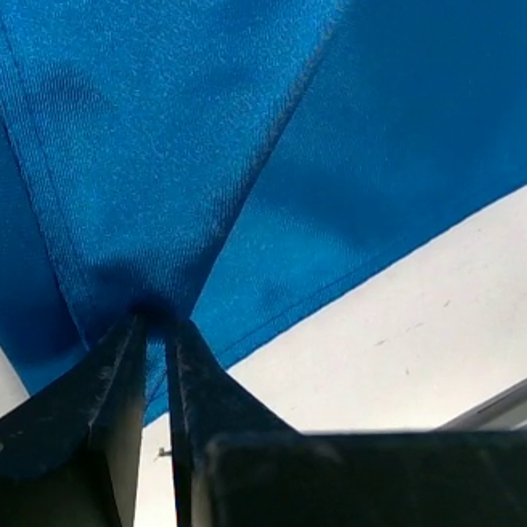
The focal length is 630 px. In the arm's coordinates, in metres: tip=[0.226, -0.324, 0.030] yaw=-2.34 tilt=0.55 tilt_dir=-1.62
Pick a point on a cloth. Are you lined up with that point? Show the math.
Cloth: at (201, 90)
Spot straight below the gripper: (131, 295)
Offset right in the image ~ 0.019 m
Offset up in the image ~ 0.051 m
Image right, in the arm's axes = (cos(yaw), sin(yaw)) = (cos(-2.34), sin(-2.34)) = (-0.696, -0.718)
Image up, in the arm's axes = (-sin(yaw), cos(yaw)) = (0.718, -0.696)
Move = offset right * image right + offset up * image up = 0.019 * (-0.696, -0.718) + 0.051 * (0.718, -0.696) = (0.023, -0.049) m
New position = tip + move = (0.226, -0.324) + (0.023, -0.049) = (0.249, -0.373) m
Length of the move = sqrt(0.023**2 + (-0.049)**2) = 0.054 m
Lined up (within 0.02 m)? 0.054 >= 0.02, so no
